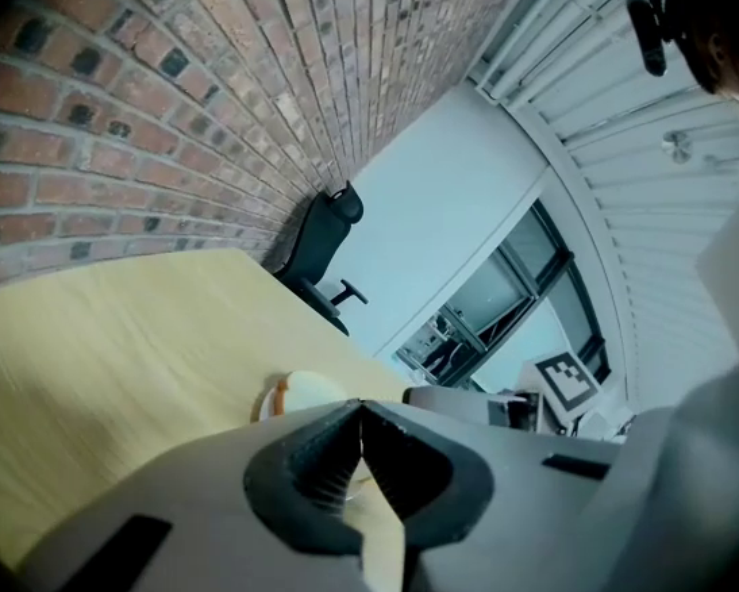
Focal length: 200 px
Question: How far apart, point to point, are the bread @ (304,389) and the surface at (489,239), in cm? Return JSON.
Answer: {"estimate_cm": 170.4}

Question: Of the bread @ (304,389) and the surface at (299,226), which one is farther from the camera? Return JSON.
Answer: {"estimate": "surface at (299,226)"}

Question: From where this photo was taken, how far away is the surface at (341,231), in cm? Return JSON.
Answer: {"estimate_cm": 128.4}

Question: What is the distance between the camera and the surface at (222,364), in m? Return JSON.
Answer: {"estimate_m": 0.192}

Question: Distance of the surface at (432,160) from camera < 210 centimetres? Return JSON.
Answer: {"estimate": true}

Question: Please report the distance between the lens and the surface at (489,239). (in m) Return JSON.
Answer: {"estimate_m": 1.467}

